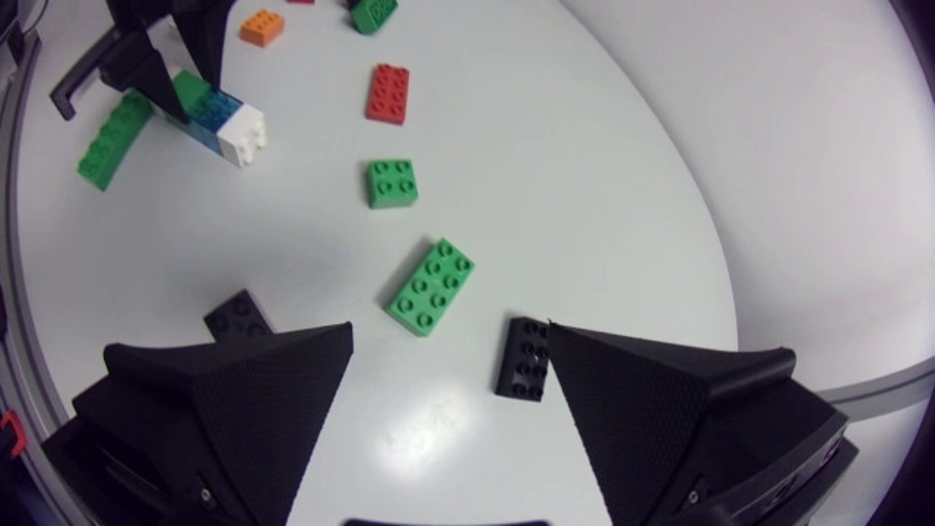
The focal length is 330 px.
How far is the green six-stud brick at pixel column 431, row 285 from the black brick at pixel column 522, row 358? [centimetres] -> Around 8.8 cm.
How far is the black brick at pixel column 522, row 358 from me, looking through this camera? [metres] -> Maybe 0.232 m.
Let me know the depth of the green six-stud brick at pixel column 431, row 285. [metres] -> Maybe 0.218 m.
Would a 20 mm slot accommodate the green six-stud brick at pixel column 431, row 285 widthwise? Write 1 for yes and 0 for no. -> 0
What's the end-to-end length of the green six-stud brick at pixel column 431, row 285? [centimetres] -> I'd put the green six-stud brick at pixel column 431, row 285 at 6.4 cm.
